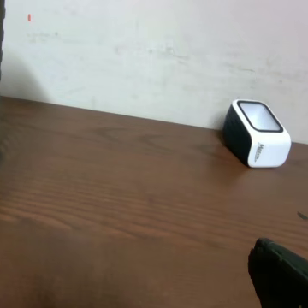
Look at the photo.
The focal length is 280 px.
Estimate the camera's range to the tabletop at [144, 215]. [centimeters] about 35.0 cm
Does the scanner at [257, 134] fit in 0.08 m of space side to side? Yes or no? no
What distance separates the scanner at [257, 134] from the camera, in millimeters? about 464 mm
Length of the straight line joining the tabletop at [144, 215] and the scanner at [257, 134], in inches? about 10.0 in
